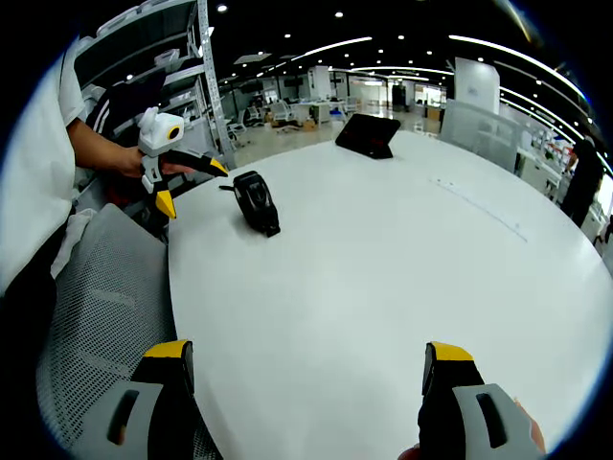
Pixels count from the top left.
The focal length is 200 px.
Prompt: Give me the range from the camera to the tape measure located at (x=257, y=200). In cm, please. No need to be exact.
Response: 30 cm.

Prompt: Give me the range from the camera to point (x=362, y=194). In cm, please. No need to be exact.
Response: 38 cm.

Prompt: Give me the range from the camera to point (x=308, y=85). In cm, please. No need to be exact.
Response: 469 cm.

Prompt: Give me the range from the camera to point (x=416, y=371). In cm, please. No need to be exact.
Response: 14 cm.

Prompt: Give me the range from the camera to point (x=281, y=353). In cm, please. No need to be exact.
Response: 18 cm.

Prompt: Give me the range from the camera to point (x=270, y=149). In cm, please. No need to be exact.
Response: 299 cm.

